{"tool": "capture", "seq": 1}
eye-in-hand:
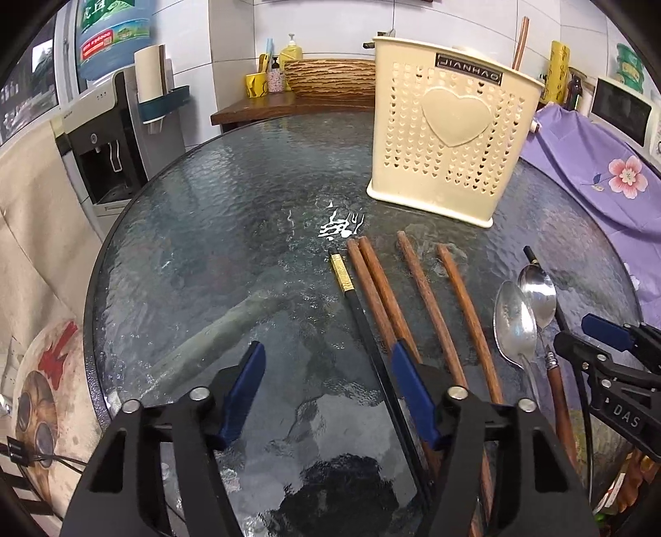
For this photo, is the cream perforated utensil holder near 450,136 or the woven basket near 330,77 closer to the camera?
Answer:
The cream perforated utensil holder
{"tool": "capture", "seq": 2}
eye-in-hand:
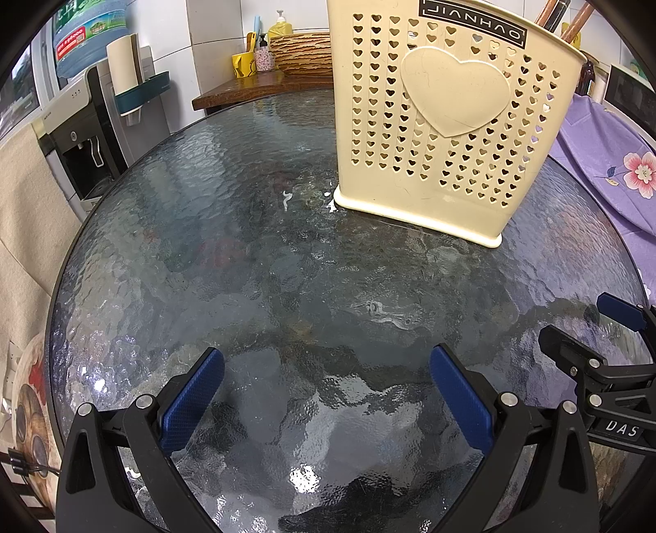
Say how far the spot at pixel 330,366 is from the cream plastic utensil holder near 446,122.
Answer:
Around 13.9 cm
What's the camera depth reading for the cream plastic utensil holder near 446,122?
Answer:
Around 10.4 cm
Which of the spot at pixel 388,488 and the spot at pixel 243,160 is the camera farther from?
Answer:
The spot at pixel 243,160
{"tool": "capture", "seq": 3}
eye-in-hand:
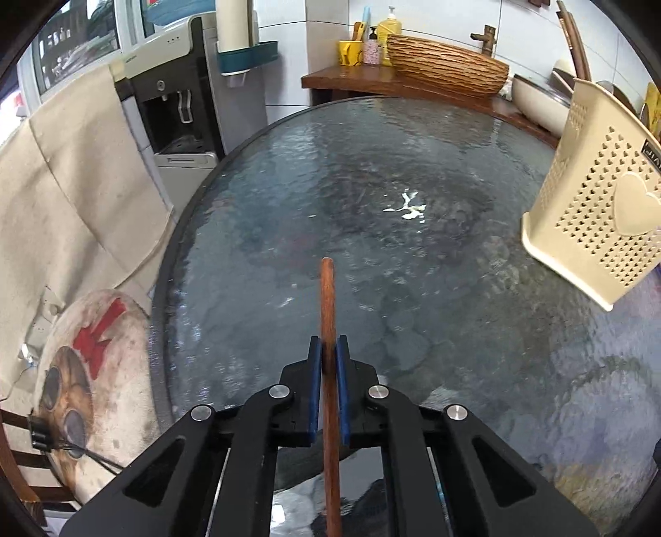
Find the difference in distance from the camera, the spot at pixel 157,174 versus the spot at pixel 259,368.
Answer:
Around 57.8 cm
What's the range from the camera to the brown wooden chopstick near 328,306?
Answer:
Around 12.0 cm
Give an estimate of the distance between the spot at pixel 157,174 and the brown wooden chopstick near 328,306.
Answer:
Around 93.6 cm
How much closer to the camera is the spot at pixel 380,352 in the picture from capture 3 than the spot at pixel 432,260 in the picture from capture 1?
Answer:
5.3 cm
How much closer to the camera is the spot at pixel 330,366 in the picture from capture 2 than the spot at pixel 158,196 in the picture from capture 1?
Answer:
14.5 cm
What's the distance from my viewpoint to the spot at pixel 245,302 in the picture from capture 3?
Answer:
Around 14.9 cm
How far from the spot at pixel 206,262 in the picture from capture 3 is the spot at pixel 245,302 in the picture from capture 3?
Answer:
Around 4.9 cm
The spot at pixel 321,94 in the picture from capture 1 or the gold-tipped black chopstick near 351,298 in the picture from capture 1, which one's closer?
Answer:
The gold-tipped black chopstick near 351,298 in the picture from capture 1
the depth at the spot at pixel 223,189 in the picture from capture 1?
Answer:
Around 25.7 cm
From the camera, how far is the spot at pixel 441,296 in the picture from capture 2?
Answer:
Around 13.6 cm
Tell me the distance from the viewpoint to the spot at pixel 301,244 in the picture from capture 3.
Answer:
Around 17.4 cm
